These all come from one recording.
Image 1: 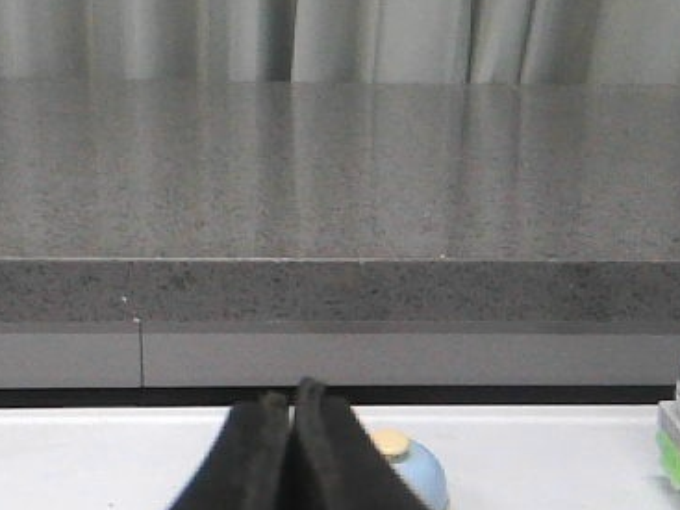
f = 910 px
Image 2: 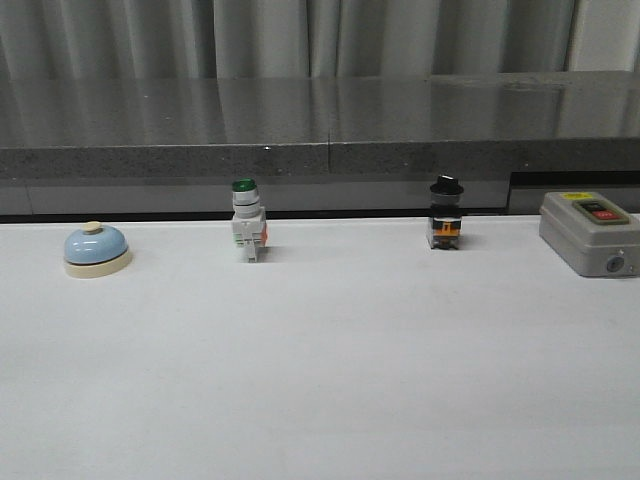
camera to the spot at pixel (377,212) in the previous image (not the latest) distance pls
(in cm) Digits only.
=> 60.1
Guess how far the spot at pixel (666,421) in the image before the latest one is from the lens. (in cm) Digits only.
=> 47.4
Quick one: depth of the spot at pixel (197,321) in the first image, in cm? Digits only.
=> 53.3
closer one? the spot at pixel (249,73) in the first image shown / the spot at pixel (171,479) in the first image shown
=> spot at pixel (171,479) in the first image shown
